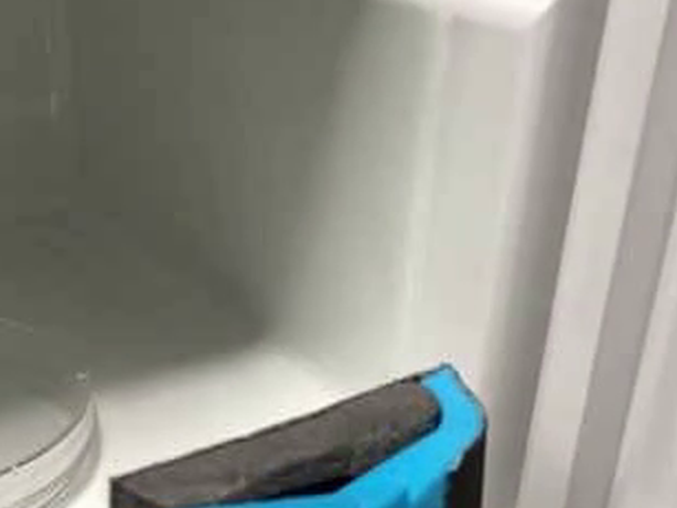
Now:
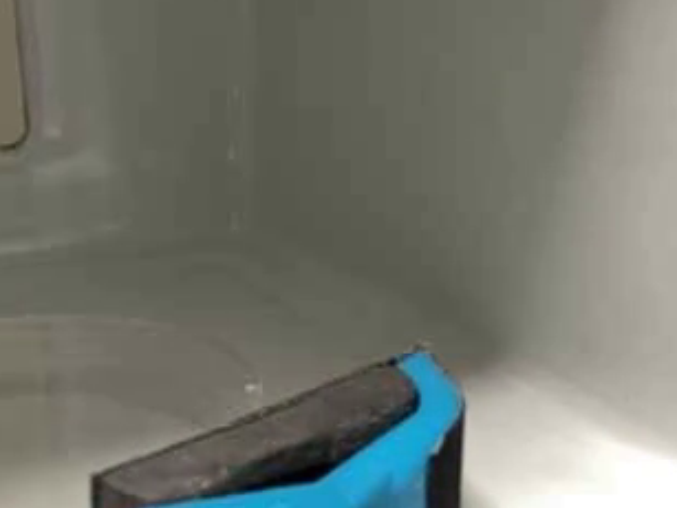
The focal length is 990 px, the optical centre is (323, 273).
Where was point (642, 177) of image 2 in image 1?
[351, 226]
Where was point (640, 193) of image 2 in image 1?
[349, 236]
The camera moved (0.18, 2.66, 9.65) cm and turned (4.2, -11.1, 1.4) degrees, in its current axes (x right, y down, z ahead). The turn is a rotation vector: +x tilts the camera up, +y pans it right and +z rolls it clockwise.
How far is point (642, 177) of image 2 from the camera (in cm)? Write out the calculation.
Match in image 1: (351, 226)
Lens distortion: small
Without the rotation = (351, 226) rotated by (-4.2, 11.1, -1.4) degrees = (546, 295)
Disparity in y = 295 − 177 = 118 px
Pixels from centre = 295 − 273 = 22 px
Depth = (focal length × move down − pixels from centre × move ahead) / disparity = (990 × 2.66 − 22 × 9.65) / 118 = (2633.4 − 212.3) / 118 = 2421.1 / 118 = 20.5 cm
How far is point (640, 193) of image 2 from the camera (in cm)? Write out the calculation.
Match in image 1: (349, 236)
Lens distortion: small
Without the rotation = (349, 236) rotated by (-4.2, 11.1, -1.4) degrees = (544, 306)
Disparity in y = 306 − 193 = 113 px
Pixels from centre = 306 − 273 = 33 px
Depth = (focal length × move down − pixels from centre × move ahead) / disparity = (990 × 2.66 − 33 × 9.65) / 113 = (2633.4 − 318.45) / 113 = 2314.95 / 113 = 20.5 cm
